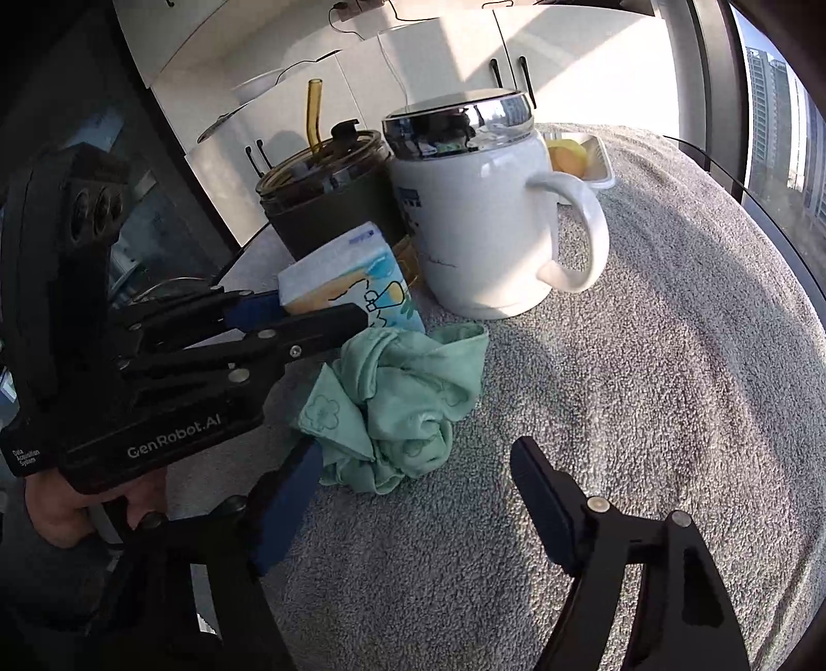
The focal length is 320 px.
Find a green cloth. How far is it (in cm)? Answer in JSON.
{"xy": [382, 411], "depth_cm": 11.2}
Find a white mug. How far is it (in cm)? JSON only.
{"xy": [480, 213], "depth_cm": 12.9}
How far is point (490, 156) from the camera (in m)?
0.112
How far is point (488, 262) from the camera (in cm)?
14.9
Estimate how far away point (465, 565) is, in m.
0.106
